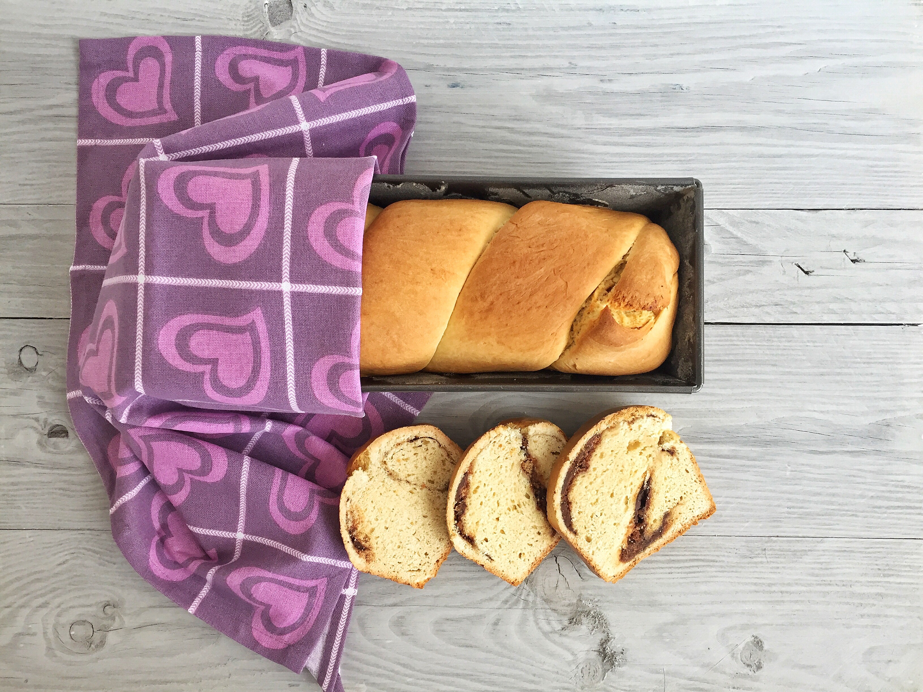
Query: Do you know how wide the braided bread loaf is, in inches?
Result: 3.2
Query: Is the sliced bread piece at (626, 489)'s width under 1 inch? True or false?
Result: false
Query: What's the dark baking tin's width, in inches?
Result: 4.5
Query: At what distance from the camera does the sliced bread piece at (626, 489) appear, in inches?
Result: 16.8
